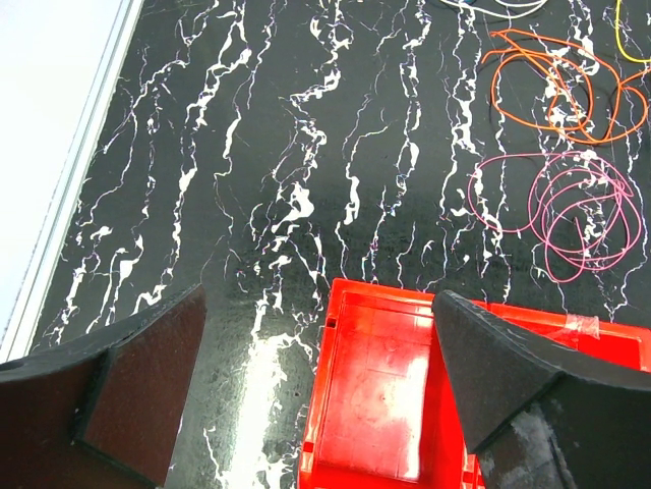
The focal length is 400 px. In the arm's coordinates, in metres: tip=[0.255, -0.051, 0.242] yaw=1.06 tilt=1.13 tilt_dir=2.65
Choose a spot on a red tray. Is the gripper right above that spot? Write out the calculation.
Red tray: at (382, 430)
Where the gripper would land: (329, 329)
Error right in the picture ≈ 0.047 m
Error up in the picture ≈ -0.082 m
Picture right, in the arm's axes = (cos(yaw), sin(yaw)) = (cos(1.06), sin(1.06)) = (0.489, 0.872)
Picture up, in the arm's axes = (-sin(yaw), cos(yaw)) = (-0.872, 0.489)
Move = error right × picture right + error up × picture up = 0.047 × (0.489, 0.872) + (-0.082) × (-0.872, 0.489) = (0.094, 0.001) m
New position = tip + move = (0.255, -0.051) + (0.094, 0.001) = (0.349, -0.050) m
Distance to move = √(0.094² + 0.001²) = 0.094 m
Lined up (within 0.02 m)? 0.094 ≥ 0.02, so no
